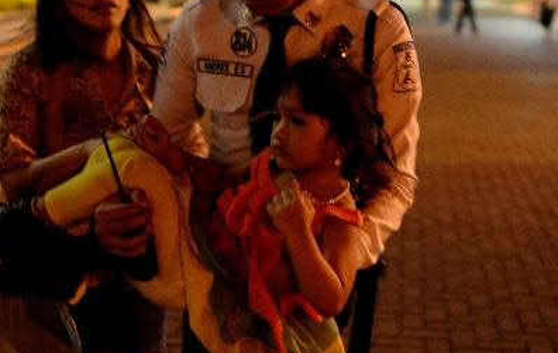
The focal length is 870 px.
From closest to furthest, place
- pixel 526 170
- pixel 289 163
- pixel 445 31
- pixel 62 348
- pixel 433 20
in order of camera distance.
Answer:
pixel 289 163 → pixel 62 348 → pixel 526 170 → pixel 445 31 → pixel 433 20

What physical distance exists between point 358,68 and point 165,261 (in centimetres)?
63

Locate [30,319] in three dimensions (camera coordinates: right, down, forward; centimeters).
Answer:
(-64, 36, 227)

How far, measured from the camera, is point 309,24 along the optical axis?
205 centimetres

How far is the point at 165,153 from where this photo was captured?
1.96 m

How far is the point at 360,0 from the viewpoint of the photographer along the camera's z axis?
6.83 feet

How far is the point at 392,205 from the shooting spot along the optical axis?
204 centimetres

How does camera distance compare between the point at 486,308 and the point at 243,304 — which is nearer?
the point at 243,304

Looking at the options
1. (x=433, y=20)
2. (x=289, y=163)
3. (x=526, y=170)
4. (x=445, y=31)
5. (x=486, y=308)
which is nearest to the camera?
(x=289, y=163)

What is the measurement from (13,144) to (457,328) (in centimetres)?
300

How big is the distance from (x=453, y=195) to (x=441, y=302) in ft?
8.00

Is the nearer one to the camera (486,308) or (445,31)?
(486,308)

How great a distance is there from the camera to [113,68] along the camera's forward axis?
2707 millimetres

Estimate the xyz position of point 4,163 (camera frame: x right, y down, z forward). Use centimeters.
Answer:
(-77, -4, 246)

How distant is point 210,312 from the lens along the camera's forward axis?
1982 mm

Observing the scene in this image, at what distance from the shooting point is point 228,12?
84.0 inches

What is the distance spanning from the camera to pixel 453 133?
33.0 ft

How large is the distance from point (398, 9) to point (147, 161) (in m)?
0.74

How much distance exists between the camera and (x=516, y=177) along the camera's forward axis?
8.08 m

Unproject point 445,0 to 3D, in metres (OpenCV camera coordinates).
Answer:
(5.20, -5.46, 26.97)

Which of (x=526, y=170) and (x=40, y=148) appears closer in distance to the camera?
(x=40, y=148)

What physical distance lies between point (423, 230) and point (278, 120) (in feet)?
15.5

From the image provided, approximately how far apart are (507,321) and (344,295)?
325cm
